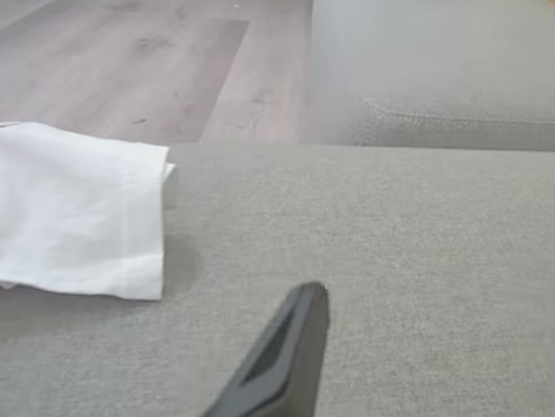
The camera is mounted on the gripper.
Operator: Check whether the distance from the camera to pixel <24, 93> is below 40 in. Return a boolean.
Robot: False
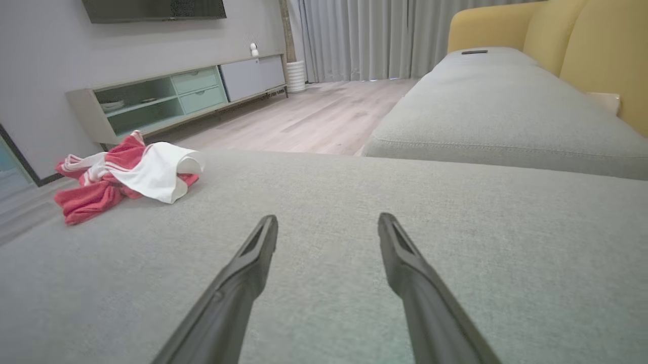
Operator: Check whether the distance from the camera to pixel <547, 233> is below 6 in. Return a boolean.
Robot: False
